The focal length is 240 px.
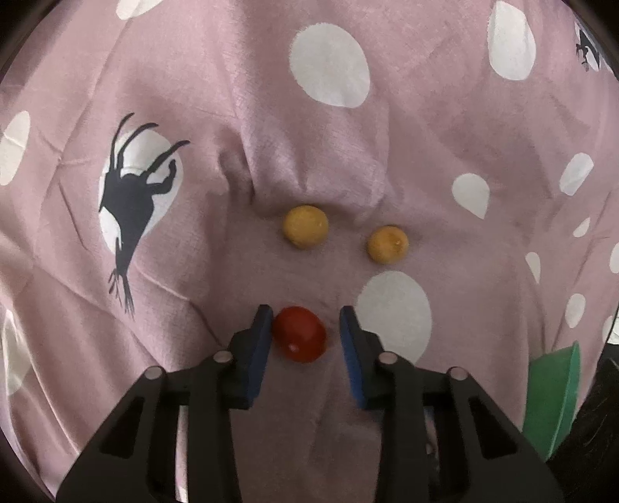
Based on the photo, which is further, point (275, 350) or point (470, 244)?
point (470, 244)

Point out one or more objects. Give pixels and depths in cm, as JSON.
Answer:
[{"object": "red tomato", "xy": [300, 334], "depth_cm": 11.0}, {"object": "dotted cloth", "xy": [271, 97], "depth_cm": 10.4}]

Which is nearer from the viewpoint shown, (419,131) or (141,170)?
(141,170)

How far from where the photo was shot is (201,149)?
0.109 m

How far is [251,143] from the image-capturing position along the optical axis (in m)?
0.107

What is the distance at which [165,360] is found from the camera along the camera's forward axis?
77 mm

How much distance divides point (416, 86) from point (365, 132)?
0.077 meters

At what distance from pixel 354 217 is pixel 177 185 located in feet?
0.345

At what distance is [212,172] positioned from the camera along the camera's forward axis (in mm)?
107

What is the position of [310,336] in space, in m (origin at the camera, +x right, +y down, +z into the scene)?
(0.000, 0.041, 0.110)

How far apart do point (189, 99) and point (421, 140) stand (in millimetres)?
186

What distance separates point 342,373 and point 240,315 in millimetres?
69

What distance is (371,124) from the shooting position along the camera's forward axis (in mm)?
141

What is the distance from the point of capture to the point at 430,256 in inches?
6.83

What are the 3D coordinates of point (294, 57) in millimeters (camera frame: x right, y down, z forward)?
(-9, -120, 109)

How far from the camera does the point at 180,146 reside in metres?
0.106

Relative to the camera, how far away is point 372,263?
160mm

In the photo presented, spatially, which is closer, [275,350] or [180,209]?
[180,209]
